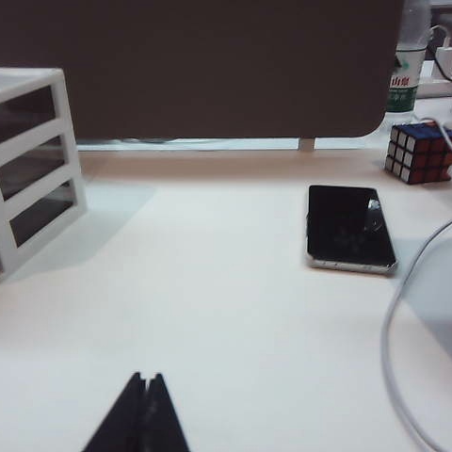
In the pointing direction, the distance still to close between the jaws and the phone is 29.3 cm.
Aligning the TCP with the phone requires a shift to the right.
